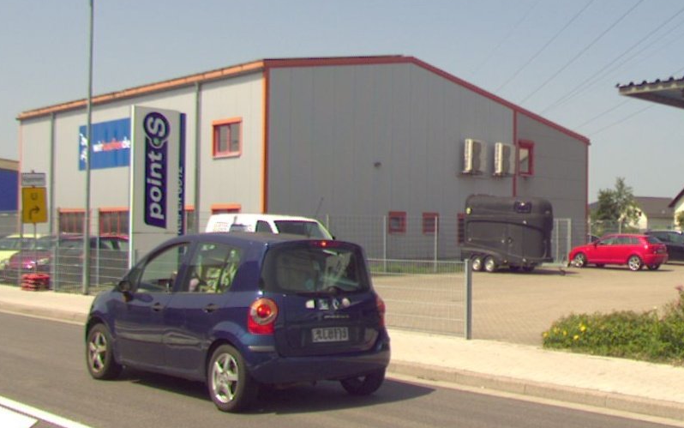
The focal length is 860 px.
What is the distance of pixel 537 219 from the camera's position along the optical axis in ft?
99.0

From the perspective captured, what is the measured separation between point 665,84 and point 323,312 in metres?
8.85

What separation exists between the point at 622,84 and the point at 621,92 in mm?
125

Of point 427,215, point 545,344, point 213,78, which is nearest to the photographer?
point 545,344

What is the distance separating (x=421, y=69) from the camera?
3619 cm

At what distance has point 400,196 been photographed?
35.4 metres

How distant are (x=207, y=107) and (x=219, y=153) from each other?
5.81 feet

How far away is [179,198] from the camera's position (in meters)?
22.9

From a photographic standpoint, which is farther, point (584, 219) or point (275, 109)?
point (584, 219)

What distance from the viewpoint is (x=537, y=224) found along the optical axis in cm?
3011

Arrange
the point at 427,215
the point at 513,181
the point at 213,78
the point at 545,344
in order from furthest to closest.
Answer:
the point at 513,181 → the point at 427,215 → the point at 213,78 → the point at 545,344

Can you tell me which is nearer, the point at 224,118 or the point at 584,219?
the point at 224,118

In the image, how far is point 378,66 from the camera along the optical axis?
34669 mm

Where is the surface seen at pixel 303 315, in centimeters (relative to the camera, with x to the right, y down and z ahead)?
(-27, 77, 683)

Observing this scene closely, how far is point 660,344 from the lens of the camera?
951 cm

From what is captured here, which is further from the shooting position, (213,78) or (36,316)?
(213,78)

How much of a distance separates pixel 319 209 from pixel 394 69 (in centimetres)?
681

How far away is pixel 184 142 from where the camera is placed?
23.0 m

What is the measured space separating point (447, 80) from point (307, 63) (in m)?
7.49

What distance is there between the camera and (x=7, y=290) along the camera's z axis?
25.0m

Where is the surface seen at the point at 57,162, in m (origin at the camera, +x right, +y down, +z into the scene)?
(-13.65, -2.46, 45.16)

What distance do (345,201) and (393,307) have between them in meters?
26.9

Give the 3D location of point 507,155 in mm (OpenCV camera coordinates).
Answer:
(7599, -2601, 38542)
